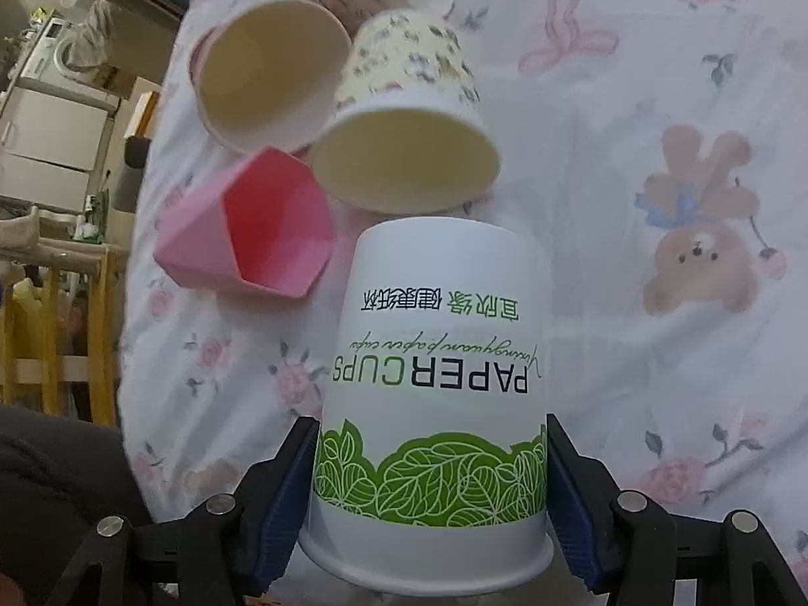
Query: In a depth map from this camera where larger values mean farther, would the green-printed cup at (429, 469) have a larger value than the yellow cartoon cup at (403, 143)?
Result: No.
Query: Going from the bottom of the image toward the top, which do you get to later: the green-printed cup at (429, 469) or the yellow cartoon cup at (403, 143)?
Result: The yellow cartoon cup.
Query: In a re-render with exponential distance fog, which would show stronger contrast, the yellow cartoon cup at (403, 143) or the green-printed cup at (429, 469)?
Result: The green-printed cup.
